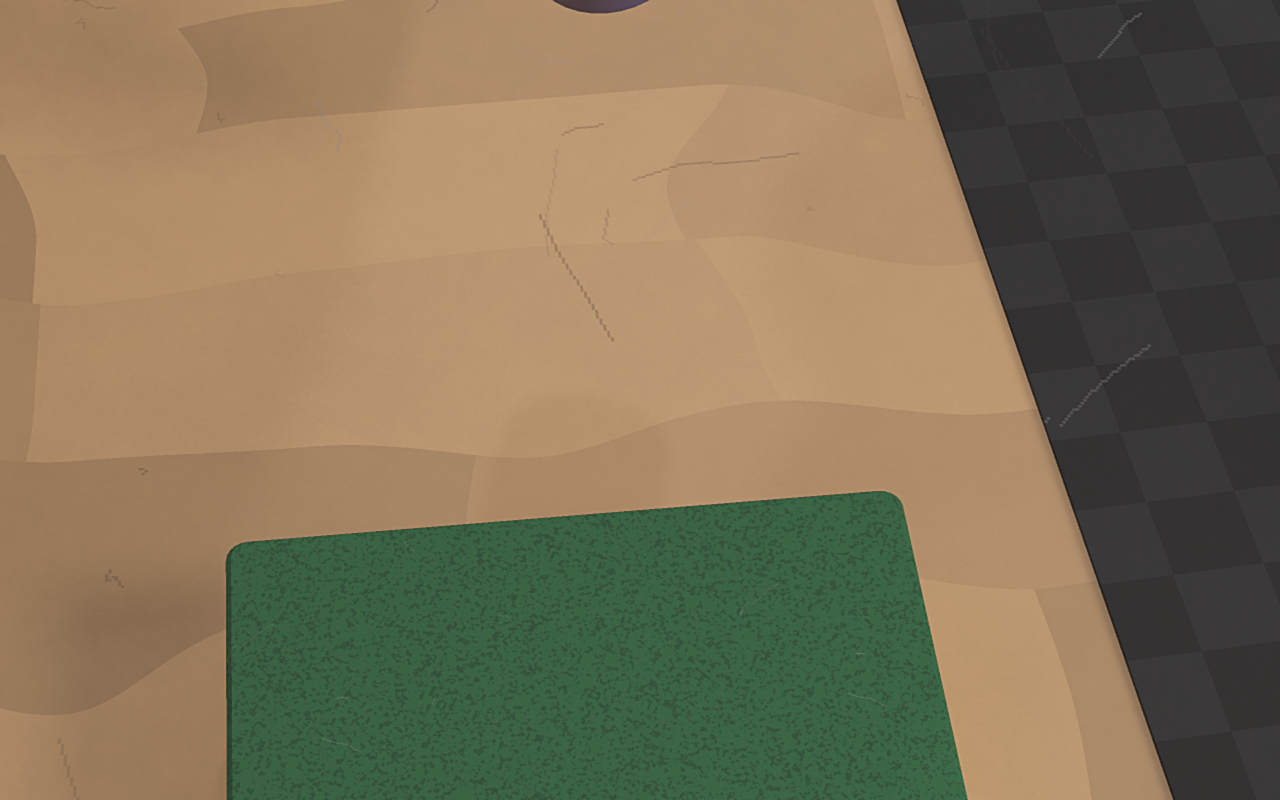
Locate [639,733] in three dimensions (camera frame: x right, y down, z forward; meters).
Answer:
(0.000, 0.052, 0.403)

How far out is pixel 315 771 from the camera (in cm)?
39.8

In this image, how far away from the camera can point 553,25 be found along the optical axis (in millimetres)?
559

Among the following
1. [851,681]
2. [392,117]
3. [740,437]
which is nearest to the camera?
[851,681]

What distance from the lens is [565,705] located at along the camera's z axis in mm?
406

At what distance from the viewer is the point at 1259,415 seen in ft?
1.597

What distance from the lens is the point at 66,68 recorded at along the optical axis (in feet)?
1.801

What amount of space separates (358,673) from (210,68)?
18.7cm

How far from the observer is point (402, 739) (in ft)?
1.317

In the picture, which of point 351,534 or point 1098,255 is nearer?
point 351,534

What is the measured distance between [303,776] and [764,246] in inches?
6.60

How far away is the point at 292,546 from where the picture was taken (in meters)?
0.426

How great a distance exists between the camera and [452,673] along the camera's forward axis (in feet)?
1.344

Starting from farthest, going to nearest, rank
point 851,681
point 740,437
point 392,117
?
point 392,117 → point 740,437 → point 851,681

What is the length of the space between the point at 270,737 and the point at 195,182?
0.162 m

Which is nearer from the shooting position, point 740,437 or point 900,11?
point 740,437

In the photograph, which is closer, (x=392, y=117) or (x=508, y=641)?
(x=508, y=641)

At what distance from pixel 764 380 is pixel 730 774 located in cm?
11.4

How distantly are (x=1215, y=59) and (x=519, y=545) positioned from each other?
21.4 centimetres

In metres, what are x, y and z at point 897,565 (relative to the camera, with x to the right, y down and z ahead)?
(0.043, 0.027, 0.424)

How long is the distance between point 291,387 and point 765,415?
0.091 m

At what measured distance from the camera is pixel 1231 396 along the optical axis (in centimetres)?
49.0

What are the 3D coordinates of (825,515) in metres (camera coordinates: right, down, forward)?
(0.031, 0.019, 0.431)
